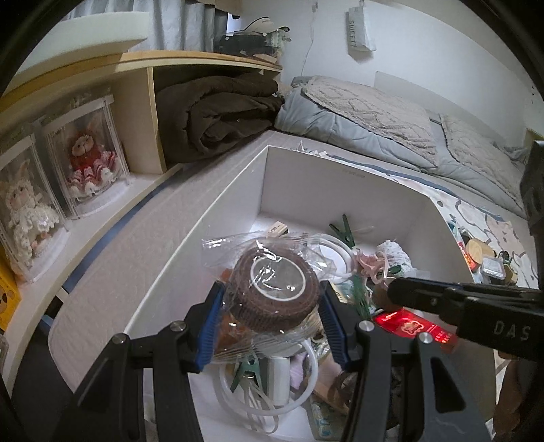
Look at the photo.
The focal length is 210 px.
Prompt: Locate the brown tape roll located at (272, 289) in 3D relative to the camera. Output x, y, z in inches, where the axes are x right, y down, z forward.
Response: (0.1, 1.0, 3.8)

Prompt: I need the 3D location of the green clip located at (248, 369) in the camera's coordinate frame (x right, y down, z forward). What is it in inches?
Response: (-0.8, 4.7, 6.2)

Prompt: Measured from the camera, what are the coordinates of the red packet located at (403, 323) along x right, y down, z forward? Please use inches.
Response: (5.1, 3.5, 6.3)

